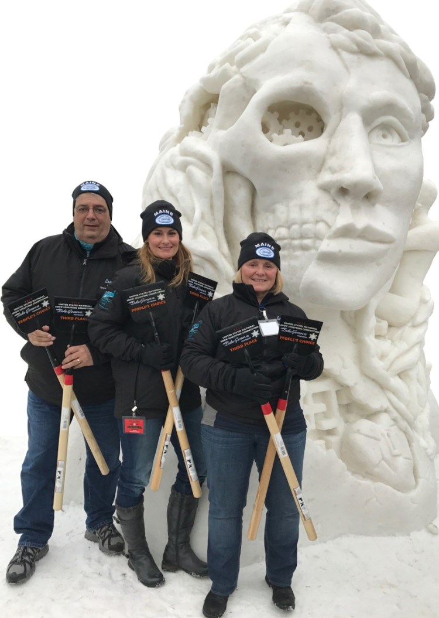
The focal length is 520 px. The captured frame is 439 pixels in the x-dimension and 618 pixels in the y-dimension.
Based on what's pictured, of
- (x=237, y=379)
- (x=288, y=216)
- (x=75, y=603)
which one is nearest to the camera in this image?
(x=237, y=379)

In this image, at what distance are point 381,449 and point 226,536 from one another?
52.8 inches

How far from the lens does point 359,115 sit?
2936 millimetres

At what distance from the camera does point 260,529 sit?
278cm

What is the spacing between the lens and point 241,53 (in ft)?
9.95

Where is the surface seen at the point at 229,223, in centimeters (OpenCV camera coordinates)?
(6, -53, 324)

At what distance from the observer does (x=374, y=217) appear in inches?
117

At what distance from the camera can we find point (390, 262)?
3111 millimetres

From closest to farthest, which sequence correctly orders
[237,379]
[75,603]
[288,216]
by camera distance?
[237,379] → [75,603] → [288,216]

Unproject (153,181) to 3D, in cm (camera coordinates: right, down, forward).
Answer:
(-44, -85, 348)

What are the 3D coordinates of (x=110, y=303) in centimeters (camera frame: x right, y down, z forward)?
(-48, -2, 230)

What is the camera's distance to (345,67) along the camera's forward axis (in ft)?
9.62

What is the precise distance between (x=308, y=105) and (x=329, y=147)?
30 centimetres

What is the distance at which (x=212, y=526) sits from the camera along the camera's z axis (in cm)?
225

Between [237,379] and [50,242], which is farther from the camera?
[50,242]

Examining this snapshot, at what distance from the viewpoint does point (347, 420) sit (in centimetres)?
329

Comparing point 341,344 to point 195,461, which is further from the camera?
point 341,344

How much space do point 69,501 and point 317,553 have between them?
160 cm

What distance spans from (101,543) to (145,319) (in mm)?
1362

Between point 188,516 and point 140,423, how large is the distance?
63cm

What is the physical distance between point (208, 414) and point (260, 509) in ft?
1.54

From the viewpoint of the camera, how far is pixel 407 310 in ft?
11.9

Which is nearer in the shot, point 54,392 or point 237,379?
point 237,379
